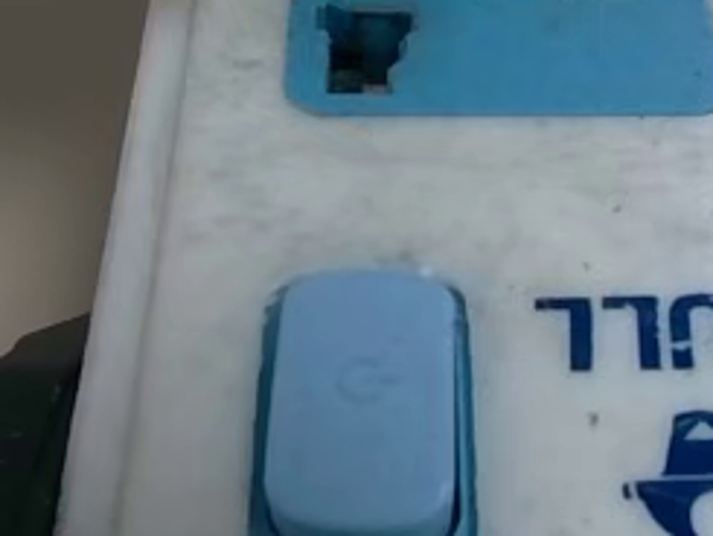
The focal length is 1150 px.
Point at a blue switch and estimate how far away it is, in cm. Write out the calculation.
Position in the image: (365, 423)
Opposite edges: (254, 425), (472, 425)
Size in the image = 472 - 254 = 218 px
Actual size ≈ 1.3 cm
Depth = focal length * actual size / size in the image = 1150 * 1.3 / 218 = 6.9 cm
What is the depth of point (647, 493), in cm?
6.5
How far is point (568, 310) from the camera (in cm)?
7.1
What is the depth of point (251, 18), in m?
0.085
